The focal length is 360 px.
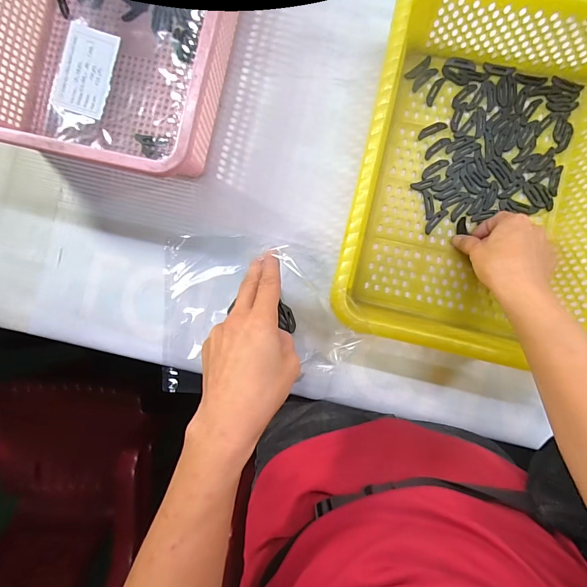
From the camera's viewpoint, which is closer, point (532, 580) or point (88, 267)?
point (532, 580)

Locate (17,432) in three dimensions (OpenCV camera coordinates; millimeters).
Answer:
(-658, 332, 861)

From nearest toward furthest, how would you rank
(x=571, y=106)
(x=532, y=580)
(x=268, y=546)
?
1. (x=532, y=580)
2. (x=268, y=546)
3. (x=571, y=106)

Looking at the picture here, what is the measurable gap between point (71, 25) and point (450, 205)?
0.53 m

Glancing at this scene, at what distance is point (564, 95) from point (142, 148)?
1.676ft

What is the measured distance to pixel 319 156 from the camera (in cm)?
44.1

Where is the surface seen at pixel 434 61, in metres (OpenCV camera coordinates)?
(0.168, -0.277, 0.430)

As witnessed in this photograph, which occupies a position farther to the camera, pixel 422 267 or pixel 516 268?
pixel 422 267

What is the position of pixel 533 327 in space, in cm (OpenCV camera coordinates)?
(19.7, 2.8, 29.6)

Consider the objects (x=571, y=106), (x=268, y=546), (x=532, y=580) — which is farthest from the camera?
(x=571, y=106)

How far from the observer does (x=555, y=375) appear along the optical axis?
0.913ft

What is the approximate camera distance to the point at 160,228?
0.46m

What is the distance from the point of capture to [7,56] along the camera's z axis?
1.466ft

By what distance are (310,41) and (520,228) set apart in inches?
13.05

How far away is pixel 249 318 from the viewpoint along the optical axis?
0.27 meters

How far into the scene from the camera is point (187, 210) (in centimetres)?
46.3

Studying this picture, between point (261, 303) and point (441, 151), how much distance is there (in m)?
0.31

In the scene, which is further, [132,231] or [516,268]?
[132,231]

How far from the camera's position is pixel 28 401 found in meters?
0.88

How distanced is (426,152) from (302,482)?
15.19 inches

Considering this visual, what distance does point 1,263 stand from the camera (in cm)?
48.1

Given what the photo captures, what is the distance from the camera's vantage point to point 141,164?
33.4 cm

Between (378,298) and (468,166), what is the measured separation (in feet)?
0.62
